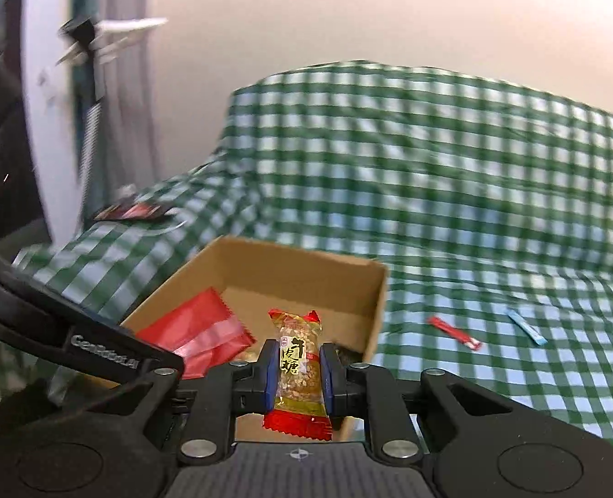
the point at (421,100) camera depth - 679 millimetres
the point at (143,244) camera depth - 496 millimetres
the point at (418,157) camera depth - 705 millimetres
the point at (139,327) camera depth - 378 millimetres
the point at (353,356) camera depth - 422 millimetres
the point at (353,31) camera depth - 760 millimetres
